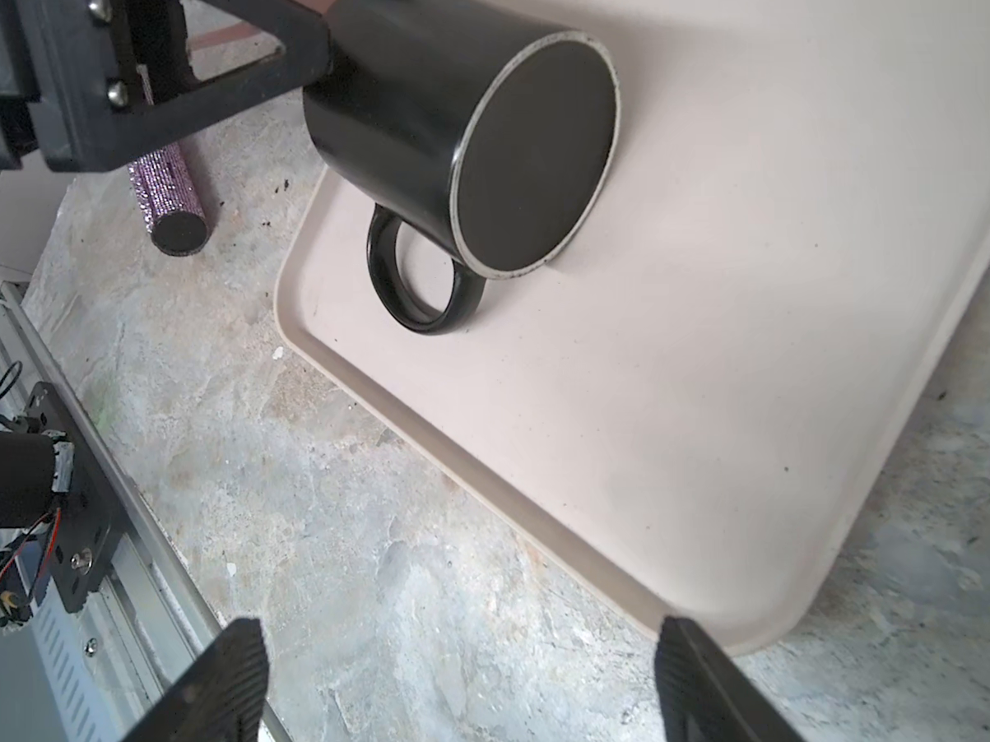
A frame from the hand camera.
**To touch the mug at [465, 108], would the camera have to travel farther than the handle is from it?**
no

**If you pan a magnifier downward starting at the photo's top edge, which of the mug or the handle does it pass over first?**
the mug

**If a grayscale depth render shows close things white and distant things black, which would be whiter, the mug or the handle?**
the mug

